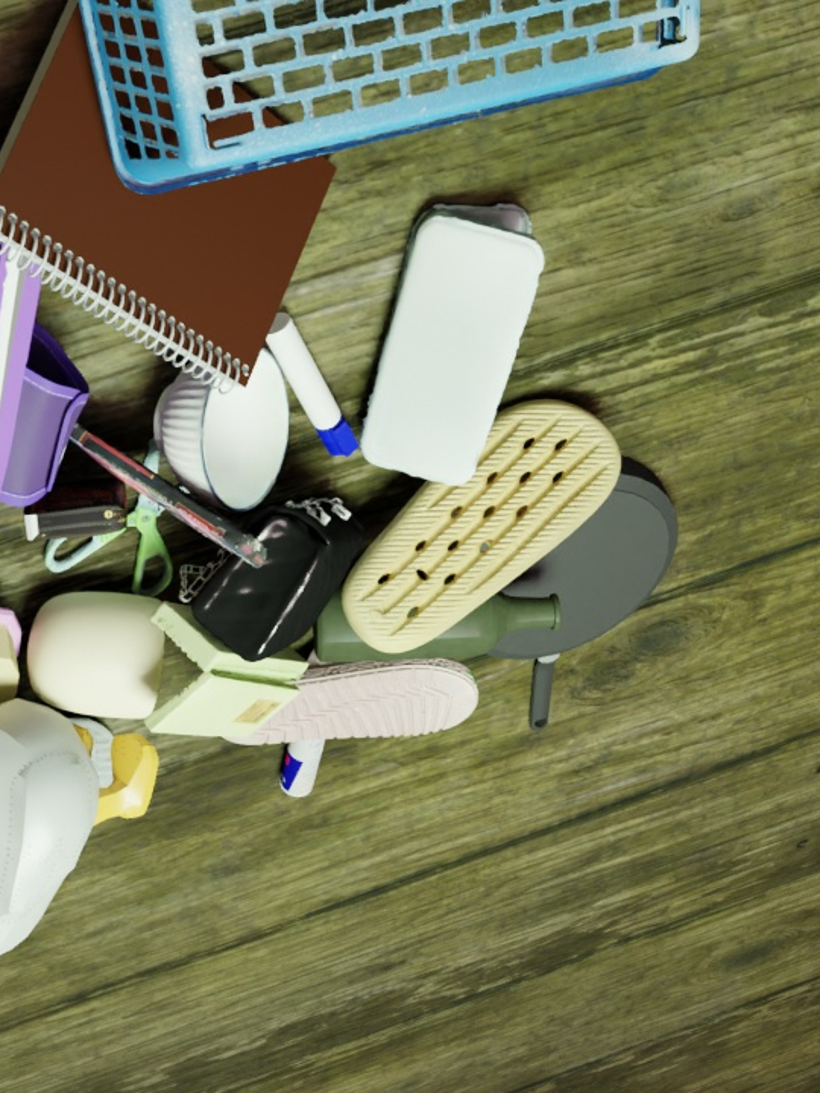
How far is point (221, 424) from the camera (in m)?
0.96
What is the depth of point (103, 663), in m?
1.06
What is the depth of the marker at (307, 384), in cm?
103.2
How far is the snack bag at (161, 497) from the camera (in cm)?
98.0
